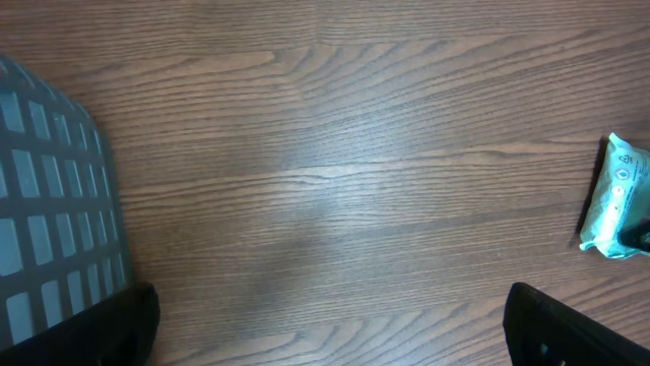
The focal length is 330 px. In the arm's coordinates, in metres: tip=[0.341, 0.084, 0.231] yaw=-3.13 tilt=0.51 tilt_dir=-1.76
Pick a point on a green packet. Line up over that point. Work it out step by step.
Green packet: at (620, 207)
Where the gripper would land: (298, 228)
Offset right in the picture: about 0.337 m
Offset up in the picture: about 0.022 m
Picture right, in the arm's axes = (cos(yaw), sin(yaw)) = (cos(-3.13), sin(-3.13)) = (-1.000, -0.012)
Picture up, in the arm's axes = (-sin(yaw), cos(yaw)) = (0.012, -1.000)
Move = offset right * picture right + offset up * picture up = 0.337 * (-1.000, -0.012) + 0.022 * (0.012, -1.000) = (-0.337, -0.026) m
New position = tip + move = (0.341, 0.084) + (-0.337, -0.026) = (0.004, 0.058) m
Length of the move = sqrt((-0.337)^2 + (-0.026)^2) = 0.338 m
Already lined up (within 0.02 m)? 0.338 >= 0.02, so no
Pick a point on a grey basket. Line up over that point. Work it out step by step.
Grey basket: at (64, 249)
Where the gripper would land: (298, 228)
Offset right in the picture: about -0.145 m
Offset up in the picture: about -0.002 m
Picture right, in the arm's axes = (cos(yaw), sin(yaw)) = (cos(-3.13), sin(-3.13)) = (-1.000, -0.012)
Picture up, in the arm's axes = (-sin(yaw), cos(yaw)) = (0.012, -1.000)
Move = offset right * picture right + offset up * picture up = -0.145 * (-1.000, -0.012) + (-0.002) * (0.012, -1.000) = (0.145, 0.004) m
New position = tip + move = (0.341, 0.084) + (0.145, 0.004) = (0.486, 0.088) m
Length of the move = sqrt(0.145^2 + 0.004^2) = 0.145 m
Already lined up (within 0.02 m)? 0.145 >= 0.02, so no
